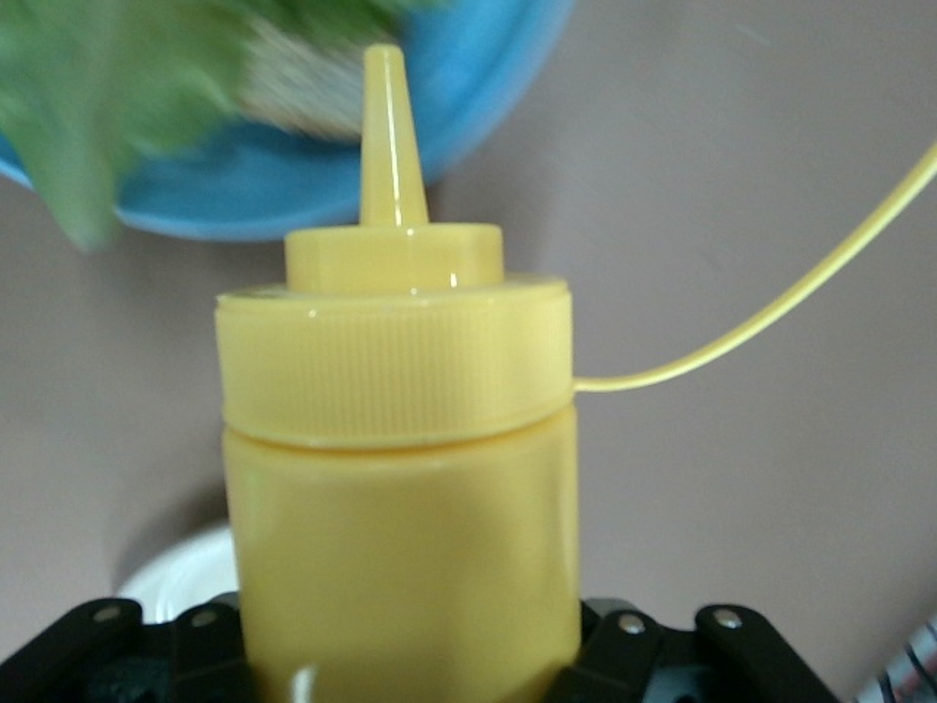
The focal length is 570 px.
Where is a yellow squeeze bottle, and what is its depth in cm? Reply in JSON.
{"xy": [398, 380], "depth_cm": 7.3}
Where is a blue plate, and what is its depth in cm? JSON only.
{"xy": [258, 182], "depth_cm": 17.8}
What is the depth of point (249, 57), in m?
0.155
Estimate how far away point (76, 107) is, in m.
0.136
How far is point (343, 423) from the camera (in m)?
0.075
